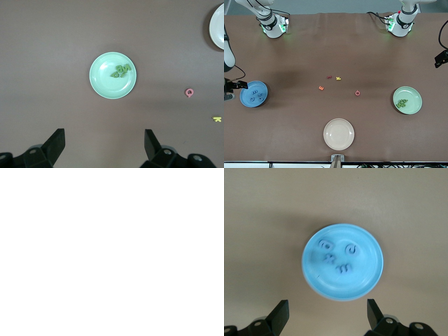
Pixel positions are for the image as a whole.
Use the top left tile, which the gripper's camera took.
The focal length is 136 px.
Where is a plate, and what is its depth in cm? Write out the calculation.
Pixel: (101, 87)
Endpoints: (89, 75), (136, 75)
Apparent span = 136 - 89 = 47 px
Actual span ≈ 20.0 cm
Depth = focal length × actual span / apparent span = 136 × 20.0 / 47 = 57.9 cm
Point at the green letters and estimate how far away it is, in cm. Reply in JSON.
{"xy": [121, 70], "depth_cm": 58.6}
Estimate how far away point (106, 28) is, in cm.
57.8
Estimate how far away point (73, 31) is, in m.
0.58
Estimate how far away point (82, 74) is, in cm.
60.6
